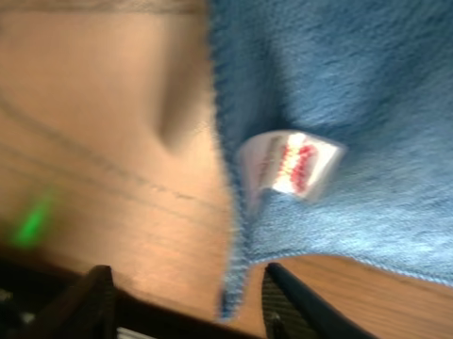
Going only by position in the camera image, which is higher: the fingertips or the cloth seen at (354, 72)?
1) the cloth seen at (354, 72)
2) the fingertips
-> 1
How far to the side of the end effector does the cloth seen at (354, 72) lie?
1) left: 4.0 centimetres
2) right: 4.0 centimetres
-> 2
